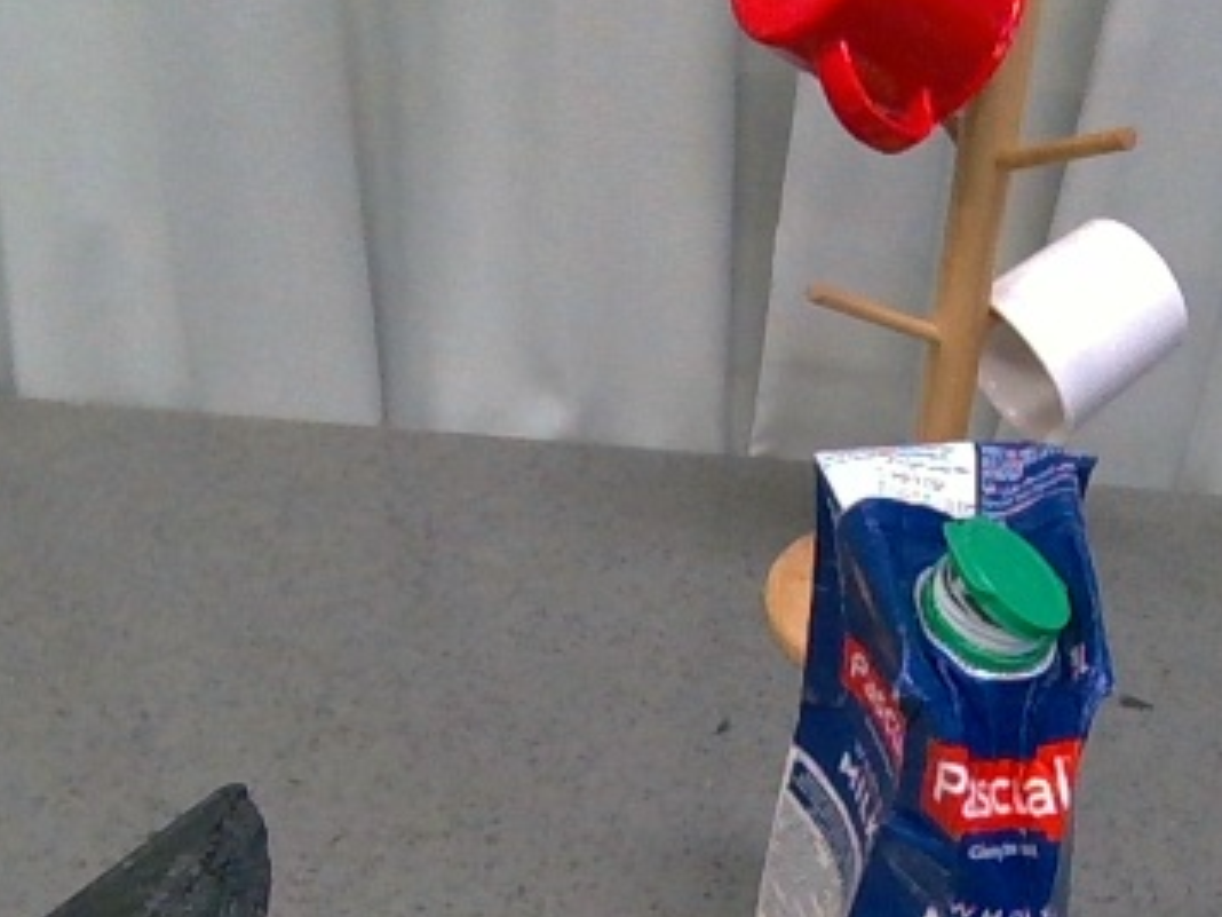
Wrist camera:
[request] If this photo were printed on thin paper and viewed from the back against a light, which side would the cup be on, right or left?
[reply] left
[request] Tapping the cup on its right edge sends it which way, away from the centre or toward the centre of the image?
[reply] toward the centre
